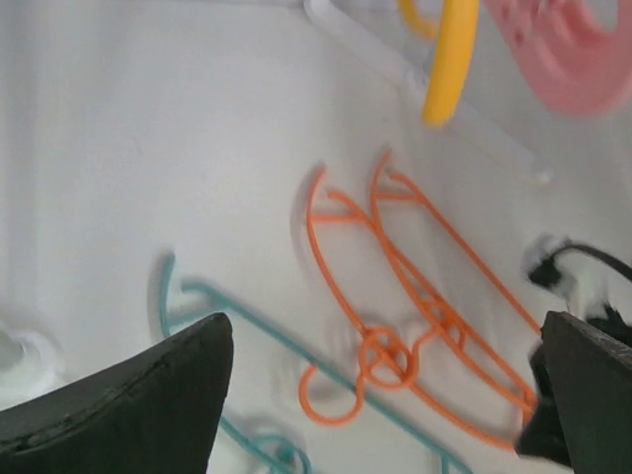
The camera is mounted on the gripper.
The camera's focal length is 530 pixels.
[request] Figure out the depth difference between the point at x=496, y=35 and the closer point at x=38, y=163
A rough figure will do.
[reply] Looks like 14 cm.
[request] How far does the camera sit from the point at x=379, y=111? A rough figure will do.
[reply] I'd estimate 64 cm.
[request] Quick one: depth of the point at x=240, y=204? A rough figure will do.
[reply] Approximately 57 cm.
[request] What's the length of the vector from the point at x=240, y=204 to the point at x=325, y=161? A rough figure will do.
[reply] It comes to 11 cm.
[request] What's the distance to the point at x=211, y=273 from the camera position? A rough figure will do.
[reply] Maybe 54 cm.
